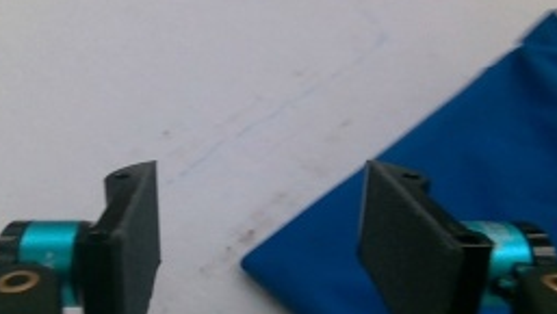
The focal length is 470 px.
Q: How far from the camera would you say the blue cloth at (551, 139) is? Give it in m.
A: 0.211 metres
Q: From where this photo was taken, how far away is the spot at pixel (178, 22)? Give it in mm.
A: 259 millimetres
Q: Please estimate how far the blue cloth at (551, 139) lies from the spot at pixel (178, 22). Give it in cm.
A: 18.7 centimetres
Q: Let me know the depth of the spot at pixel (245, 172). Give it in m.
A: 0.190 metres
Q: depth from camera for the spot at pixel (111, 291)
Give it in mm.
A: 73 millimetres
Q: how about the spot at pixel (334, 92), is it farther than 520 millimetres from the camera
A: no
